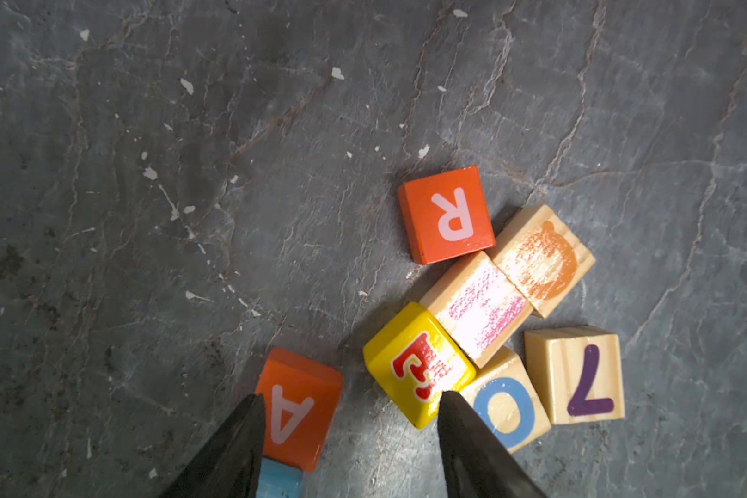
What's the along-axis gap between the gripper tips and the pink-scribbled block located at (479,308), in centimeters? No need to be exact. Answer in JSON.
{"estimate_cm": 3}
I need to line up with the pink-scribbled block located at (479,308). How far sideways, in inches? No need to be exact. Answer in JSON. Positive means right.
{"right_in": 2}
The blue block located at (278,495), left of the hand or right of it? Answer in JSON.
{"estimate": "left"}
